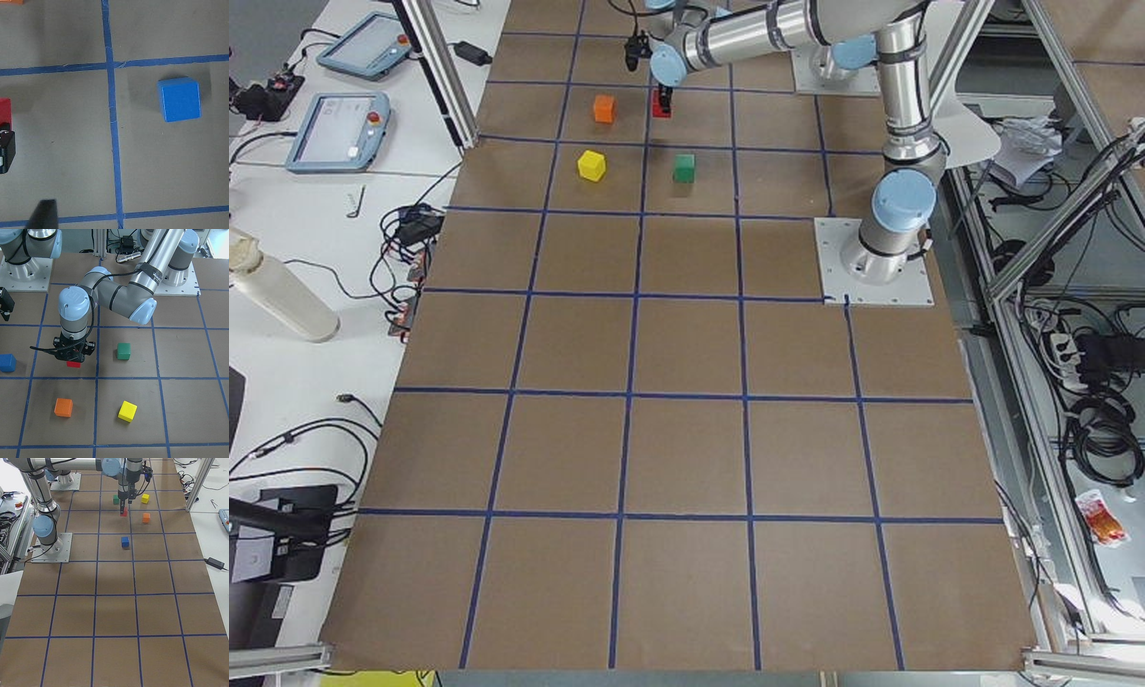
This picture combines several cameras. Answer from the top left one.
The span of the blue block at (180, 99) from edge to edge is 0.053 m.
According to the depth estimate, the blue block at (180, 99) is 0.414 m from the camera.
